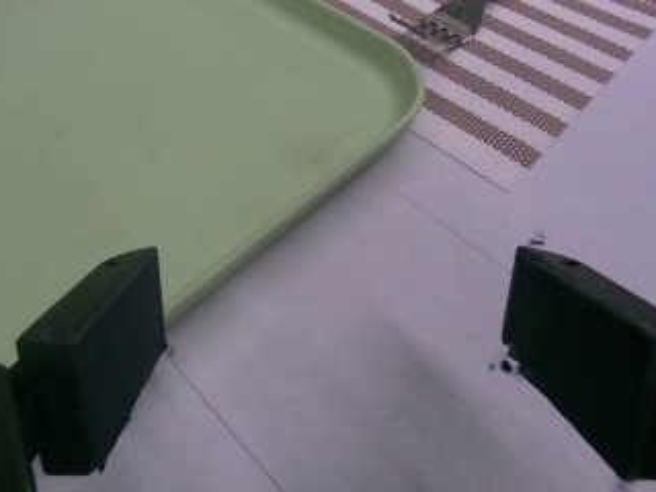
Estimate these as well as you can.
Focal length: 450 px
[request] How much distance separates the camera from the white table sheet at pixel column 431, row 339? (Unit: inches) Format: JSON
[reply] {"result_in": 5.4}
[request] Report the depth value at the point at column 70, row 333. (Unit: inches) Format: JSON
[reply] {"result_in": 2.4}
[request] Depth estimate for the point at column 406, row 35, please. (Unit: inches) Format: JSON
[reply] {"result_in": 8.5}
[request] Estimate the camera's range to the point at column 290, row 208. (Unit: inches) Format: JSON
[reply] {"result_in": 5.5}
